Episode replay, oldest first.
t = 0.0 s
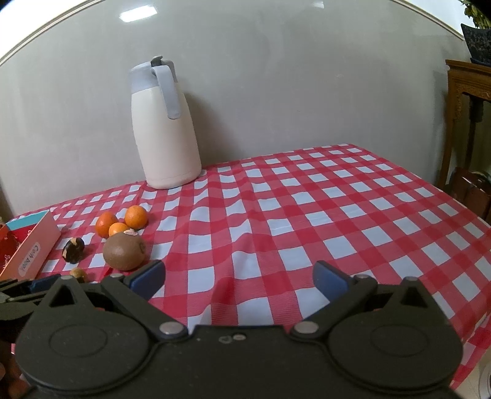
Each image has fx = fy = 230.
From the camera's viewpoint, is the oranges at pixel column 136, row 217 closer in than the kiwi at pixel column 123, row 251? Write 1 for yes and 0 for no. 0
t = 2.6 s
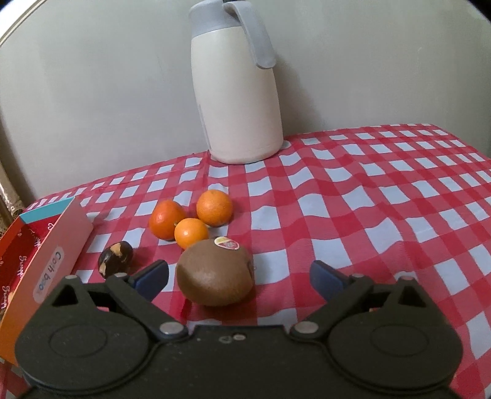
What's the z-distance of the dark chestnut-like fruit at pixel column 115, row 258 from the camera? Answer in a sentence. The camera's distance to the dark chestnut-like fruit at pixel column 115, row 258 comes out to 18.8 centimeters.
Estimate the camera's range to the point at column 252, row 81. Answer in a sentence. The camera is separated from the point at column 252, row 81 by 28.3 centimeters.
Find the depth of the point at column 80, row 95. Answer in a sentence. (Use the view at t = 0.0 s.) The range from the camera to the point at column 80, row 95 is 43.9 centimeters.
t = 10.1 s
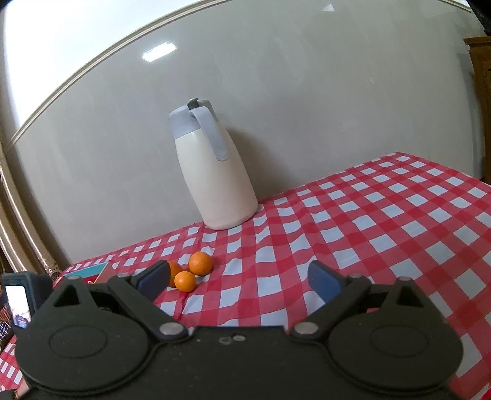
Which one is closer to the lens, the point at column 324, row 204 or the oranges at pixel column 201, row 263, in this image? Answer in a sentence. Of the two, the point at column 324, row 204 and the oranges at pixel column 201, row 263, the one nearest the camera is the oranges at pixel column 201, row 263.
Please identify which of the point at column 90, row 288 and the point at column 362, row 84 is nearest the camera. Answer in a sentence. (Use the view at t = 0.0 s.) Weighing the point at column 90, row 288 against the point at column 362, row 84 for camera distance, the nearer is the point at column 90, row 288.
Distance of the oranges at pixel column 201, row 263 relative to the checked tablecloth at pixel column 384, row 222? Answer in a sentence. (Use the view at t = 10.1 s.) The checked tablecloth at pixel column 384, row 222 and the oranges at pixel column 201, row 263 are 28.9 centimeters apart.
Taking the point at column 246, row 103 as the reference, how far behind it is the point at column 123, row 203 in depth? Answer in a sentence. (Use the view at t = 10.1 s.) The extra depth of the point at column 123, row 203 over the point at column 246, row 103 is 9.6 centimeters.
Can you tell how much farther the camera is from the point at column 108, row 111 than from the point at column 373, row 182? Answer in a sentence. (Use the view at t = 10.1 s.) The offset in depth of the point at column 108, row 111 relative to the point at column 373, row 182 is 10.3 centimeters.
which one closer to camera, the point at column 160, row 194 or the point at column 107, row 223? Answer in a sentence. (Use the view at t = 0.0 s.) The point at column 160, row 194 and the point at column 107, row 223 differ in depth, and the closer of them is the point at column 107, row 223.
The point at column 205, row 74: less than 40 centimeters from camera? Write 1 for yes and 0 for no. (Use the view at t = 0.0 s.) 0
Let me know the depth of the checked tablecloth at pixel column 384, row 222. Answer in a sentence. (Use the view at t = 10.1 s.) The checked tablecloth at pixel column 384, row 222 sits 29.6 centimeters from the camera.
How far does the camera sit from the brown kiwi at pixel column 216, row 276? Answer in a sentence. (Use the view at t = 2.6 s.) The camera sees the brown kiwi at pixel column 216, row 276 at a depth of 14.8 centimeters.
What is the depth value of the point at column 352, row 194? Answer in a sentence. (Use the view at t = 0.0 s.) The depth of the point at column 352, row 194 is 34.2 centimeters.
